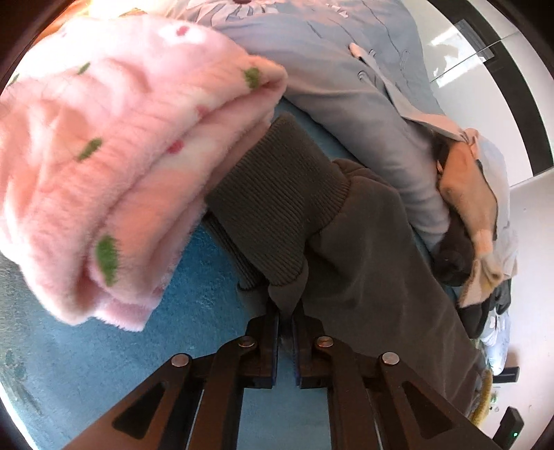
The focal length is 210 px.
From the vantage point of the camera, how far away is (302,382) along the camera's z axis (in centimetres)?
6.5

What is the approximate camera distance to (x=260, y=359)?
0.238ft

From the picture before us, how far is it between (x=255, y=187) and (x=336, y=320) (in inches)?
4.30

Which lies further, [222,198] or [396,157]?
[396,157]

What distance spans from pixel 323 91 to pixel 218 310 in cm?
22.8

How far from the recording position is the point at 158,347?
0.333 feet

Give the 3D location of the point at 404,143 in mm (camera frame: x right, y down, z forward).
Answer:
(151, -115, 205)

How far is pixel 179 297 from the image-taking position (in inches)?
4.59

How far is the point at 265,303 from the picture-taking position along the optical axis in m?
0.11

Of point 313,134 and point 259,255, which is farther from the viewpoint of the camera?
point 313,134

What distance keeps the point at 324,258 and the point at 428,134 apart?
1.098ft

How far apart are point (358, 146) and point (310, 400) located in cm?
25.9

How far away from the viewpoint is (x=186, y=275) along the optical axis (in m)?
0.12

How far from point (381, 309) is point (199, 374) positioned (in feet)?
0.50

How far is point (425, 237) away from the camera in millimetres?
248

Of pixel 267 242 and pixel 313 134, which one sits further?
pixel 313 134

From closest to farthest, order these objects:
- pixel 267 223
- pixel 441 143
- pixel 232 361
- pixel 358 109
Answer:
1. pixel 232 361
2. pixel 267 223
3. pixel 358 109
4. pixel 441 143

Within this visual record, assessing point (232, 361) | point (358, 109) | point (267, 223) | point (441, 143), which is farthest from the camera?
point (441, 143)

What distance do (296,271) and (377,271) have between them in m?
0.09

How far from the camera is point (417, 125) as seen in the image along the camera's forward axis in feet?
0.82

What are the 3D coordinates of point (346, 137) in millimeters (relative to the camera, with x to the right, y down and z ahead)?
(76, -116, 212)

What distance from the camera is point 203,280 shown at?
126 mm

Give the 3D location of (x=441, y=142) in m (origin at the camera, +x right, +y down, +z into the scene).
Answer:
(0.276, -0.165, 0.252)
